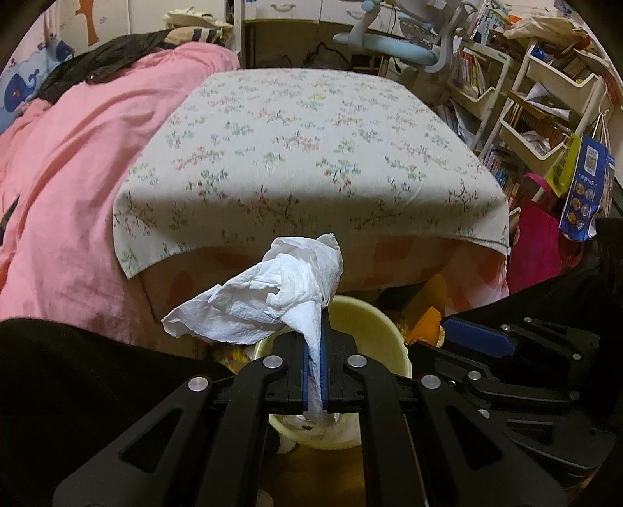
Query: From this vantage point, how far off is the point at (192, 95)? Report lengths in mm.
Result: 352 millimeters
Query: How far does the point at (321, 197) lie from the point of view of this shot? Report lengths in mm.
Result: 223 millimeters
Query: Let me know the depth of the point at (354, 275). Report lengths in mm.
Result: 389 millimeters
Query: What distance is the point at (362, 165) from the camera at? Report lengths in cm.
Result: 24 centimeters
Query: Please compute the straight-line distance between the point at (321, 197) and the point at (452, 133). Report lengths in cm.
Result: 32 centimeters
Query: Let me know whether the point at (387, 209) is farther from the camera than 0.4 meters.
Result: nope
